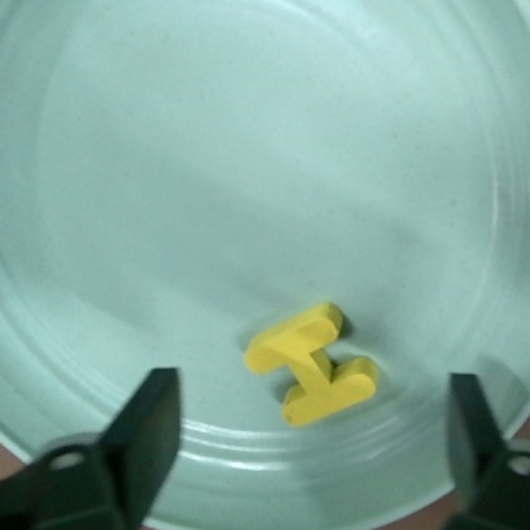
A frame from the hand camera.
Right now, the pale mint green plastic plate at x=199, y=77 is 3.8 in from the gripper tips.
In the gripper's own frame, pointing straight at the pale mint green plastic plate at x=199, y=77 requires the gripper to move up.
